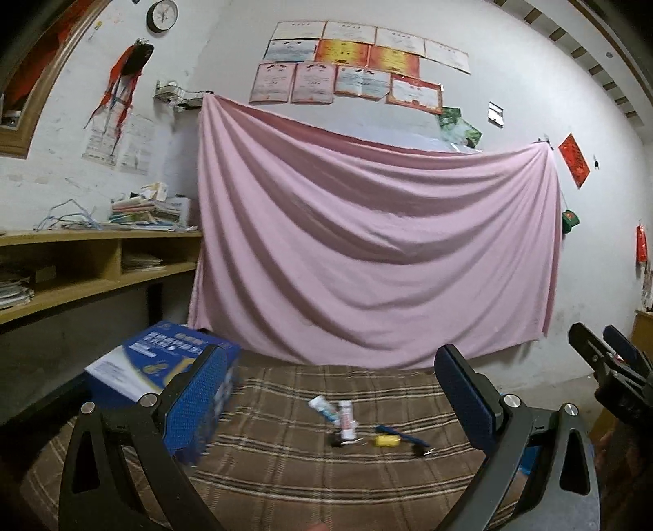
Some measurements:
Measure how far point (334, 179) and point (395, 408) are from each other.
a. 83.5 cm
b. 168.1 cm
a. 83.5 cm
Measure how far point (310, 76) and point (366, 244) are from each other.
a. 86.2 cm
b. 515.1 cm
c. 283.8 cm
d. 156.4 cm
a. 86.2 cm
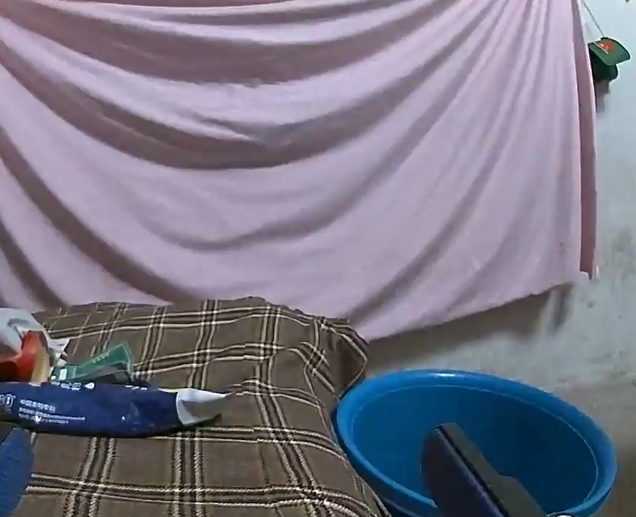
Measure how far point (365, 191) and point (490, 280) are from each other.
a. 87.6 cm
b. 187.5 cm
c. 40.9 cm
c. 40.9 cm
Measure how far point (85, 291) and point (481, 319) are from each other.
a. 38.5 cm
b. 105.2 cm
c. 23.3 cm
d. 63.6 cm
b. 105.2 cm
